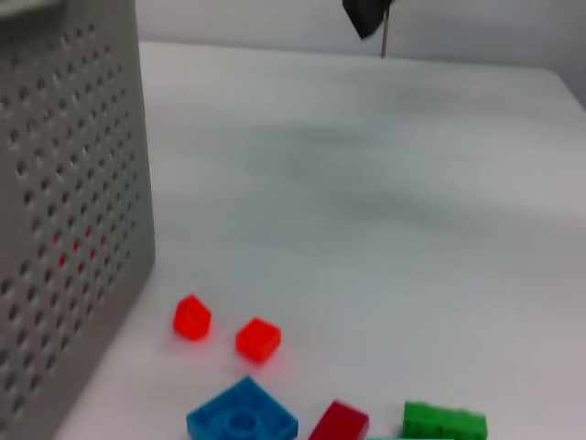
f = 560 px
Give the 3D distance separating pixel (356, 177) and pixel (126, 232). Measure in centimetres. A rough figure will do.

22 cm

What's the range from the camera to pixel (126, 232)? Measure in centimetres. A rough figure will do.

26 cm

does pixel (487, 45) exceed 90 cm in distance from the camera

no

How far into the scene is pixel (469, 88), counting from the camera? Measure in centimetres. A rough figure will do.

64 cm

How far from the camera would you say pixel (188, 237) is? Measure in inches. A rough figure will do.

14 in

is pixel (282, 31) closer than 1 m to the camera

yes

